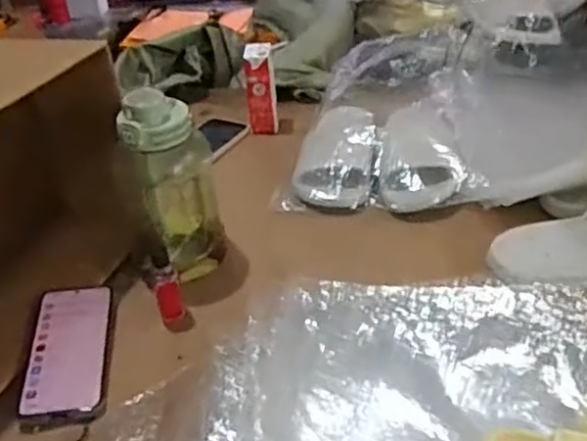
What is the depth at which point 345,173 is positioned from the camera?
87.0 centimetres

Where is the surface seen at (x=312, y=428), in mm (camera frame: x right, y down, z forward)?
(16, 176, 568)

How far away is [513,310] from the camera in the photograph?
0.625 m

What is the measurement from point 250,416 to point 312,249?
0.831 ft

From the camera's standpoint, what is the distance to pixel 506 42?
1057mm

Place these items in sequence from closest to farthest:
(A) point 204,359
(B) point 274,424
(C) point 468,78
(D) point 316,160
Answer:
(B) point 274,424
(A) point 204,359
(D) point 316,160
(C) point 468,78

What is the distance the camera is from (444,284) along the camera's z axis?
67.1cm

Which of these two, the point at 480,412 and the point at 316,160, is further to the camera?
the point at 316,160

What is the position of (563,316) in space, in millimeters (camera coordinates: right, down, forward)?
(246, 87, 601)

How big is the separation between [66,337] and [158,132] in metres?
0.229

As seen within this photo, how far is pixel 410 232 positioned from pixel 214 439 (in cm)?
36.8

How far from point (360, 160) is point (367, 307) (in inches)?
10.60

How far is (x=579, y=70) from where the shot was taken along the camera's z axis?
106.1cm

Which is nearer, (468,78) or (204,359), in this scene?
(204,359)

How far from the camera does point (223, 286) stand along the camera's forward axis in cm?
77.2

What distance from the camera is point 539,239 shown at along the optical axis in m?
0.759

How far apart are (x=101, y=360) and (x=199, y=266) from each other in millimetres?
148

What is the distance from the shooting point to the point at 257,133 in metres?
1.050

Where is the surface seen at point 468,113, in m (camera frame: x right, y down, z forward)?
(0.268, -0.164, 0.996)

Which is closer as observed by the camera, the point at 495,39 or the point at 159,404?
the point at 159,404

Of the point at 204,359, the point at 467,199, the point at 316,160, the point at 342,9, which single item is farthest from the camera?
the point at 342,9

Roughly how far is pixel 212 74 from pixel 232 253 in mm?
580

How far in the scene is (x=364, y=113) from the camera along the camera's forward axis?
99.2 cm
